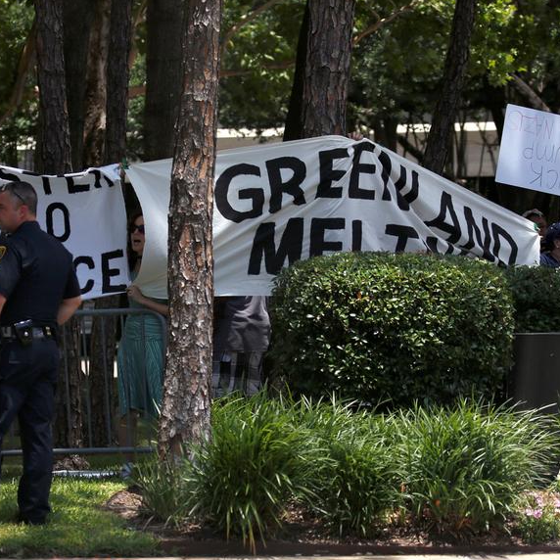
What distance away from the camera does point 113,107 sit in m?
24.3

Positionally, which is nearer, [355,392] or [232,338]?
[355,392]

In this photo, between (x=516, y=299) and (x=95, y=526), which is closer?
(x=95, y=526)

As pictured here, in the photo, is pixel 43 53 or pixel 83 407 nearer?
pixel 43 53

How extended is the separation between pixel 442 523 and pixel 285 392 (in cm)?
242

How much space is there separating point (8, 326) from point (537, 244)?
24.7 feet

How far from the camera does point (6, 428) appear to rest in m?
13.6

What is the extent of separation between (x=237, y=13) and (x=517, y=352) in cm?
3230

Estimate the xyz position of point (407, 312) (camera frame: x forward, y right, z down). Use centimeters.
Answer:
(1541, 83, 21)

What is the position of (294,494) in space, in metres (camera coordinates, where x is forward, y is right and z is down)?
(13.61, 0.08, 1.24)

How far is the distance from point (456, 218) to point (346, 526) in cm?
585

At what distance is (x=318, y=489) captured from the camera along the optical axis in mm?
13824

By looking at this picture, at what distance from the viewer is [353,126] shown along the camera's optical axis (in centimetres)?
6926

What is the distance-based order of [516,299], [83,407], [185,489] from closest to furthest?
[185,489]
[516,299]
[83,407]

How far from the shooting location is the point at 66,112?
65.7ft

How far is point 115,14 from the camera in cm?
2442

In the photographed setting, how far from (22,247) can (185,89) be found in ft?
6.57

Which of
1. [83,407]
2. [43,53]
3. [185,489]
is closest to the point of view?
[185,489]

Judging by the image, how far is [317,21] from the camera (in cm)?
1921

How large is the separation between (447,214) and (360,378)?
4092mm

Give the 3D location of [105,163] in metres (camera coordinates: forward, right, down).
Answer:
(24.46, -1.80, -1.20)

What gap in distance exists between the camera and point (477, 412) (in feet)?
47.5

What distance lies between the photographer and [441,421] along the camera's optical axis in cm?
1430
